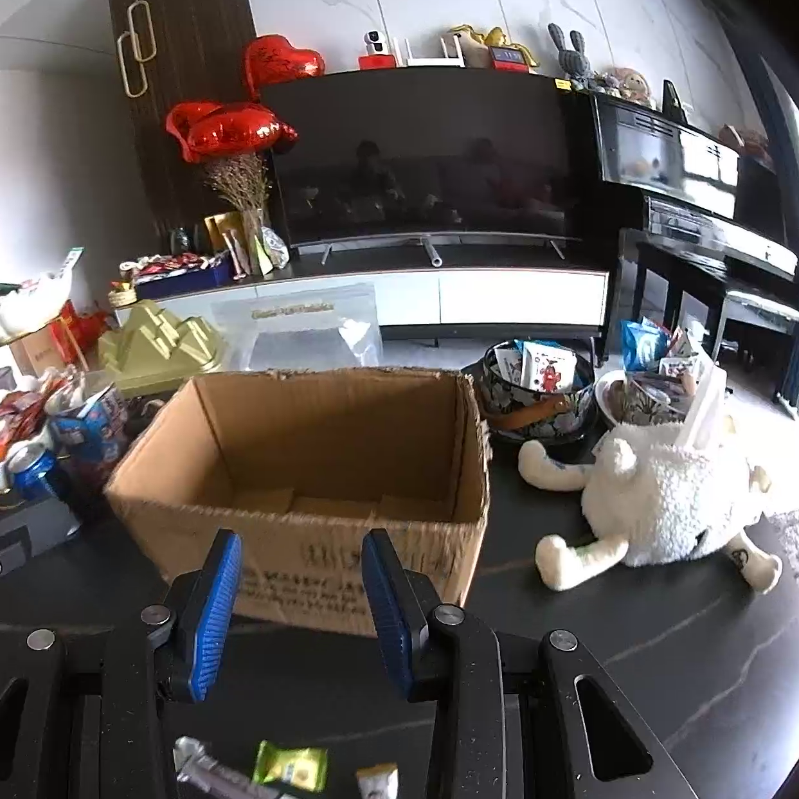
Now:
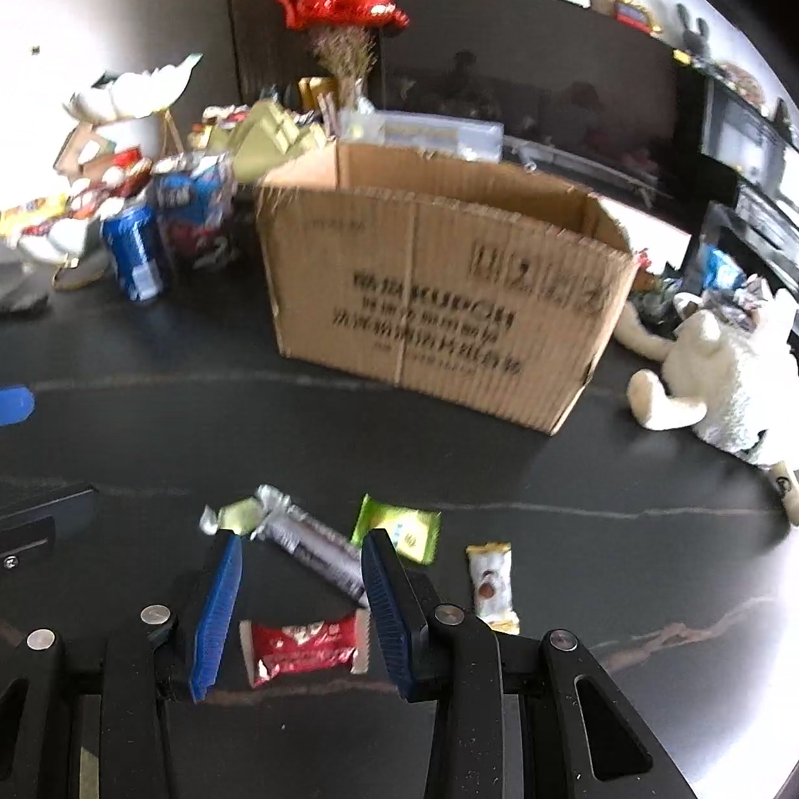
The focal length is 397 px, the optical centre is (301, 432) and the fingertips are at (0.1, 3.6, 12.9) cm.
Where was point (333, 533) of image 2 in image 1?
[237, 776]
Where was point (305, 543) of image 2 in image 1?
[215, 787]
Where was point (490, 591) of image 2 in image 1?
out of view
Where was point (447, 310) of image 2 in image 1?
[301, 585]
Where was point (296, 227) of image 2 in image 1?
[151, 529]
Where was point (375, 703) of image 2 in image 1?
out of view
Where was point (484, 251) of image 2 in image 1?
[314, 548]
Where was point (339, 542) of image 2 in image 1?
[242, 784]
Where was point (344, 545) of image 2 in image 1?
[246, 786]
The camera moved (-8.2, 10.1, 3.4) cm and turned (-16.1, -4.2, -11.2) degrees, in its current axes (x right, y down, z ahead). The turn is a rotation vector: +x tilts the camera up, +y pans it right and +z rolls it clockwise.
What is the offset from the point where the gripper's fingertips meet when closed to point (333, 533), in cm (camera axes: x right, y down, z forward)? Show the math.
Match in image 1: (237, 776)
Lens distortion: too large to triangulate
Estimated depth ≈ 22.5 cm
Right of the camera = (x − centre x) × depth / focal length = (333 − 301) × 22.5 / 397 = 1.8 cm
Down from the camera = (y − centre y) × depth / focal length = (533 − 432) × 22.5 / 397 = 5.7 cm
From the fingertips = (right, down, depth) − fingertips = (1.8, 5.7, 22.5) − (0.1, 3.6, 12.9) = (1.7, 2.1, 9.6) cm
Between the fingers? no
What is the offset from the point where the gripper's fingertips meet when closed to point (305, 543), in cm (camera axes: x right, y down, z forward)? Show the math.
Match in image 1: (215, 787)
Lens distortion: too large to triangulate
Estimated depth ≈ 20.4 cm
Right of the camera = (x − centre x) × depth / focal length = (305 − 301) × 20.4 / 397 = 0.2 cm
Down from the camera = (y − centre y) × depth / focal length = (543 − 432) × 20.4 / 397 = 5.7 cm
From the fingertips = (right, down, depth) − fingertips = (0.2, 5.7, 20.4) − (0.1, 3.6, 12.9) = (0.1, 2.1, 7.5) cm
Between the fingers? no
